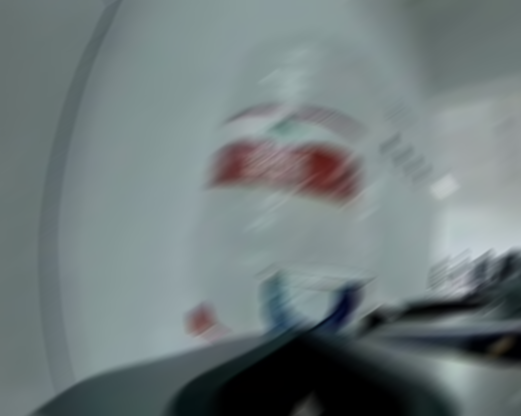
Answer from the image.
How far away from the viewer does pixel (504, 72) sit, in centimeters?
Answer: ~85.7 centimetres
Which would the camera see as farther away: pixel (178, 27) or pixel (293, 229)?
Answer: Pixel (178, 27)
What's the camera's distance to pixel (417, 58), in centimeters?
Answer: ~113.5 centimetres
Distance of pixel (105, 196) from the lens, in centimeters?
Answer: ~32.3 centimetres
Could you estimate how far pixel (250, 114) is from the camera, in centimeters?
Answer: ~28.1 centimetres
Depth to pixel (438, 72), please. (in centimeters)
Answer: ~120.9 centimetres
